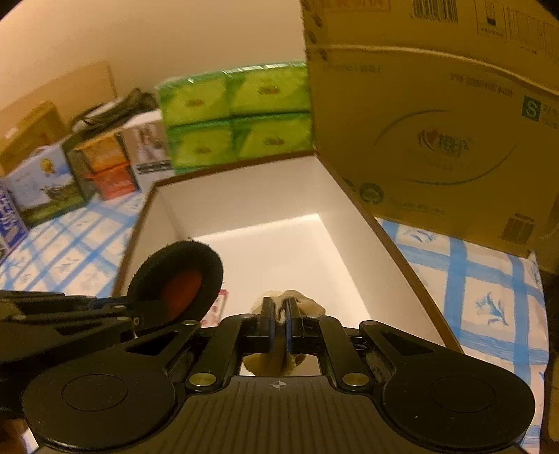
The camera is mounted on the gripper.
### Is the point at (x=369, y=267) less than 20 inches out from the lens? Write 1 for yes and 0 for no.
1

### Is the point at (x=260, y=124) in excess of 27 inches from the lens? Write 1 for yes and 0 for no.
0

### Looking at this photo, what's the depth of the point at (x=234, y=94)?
Around 14.5 inches.

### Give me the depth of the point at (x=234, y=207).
Around 15.7 inches.

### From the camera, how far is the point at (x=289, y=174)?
Around 14.9 inches.

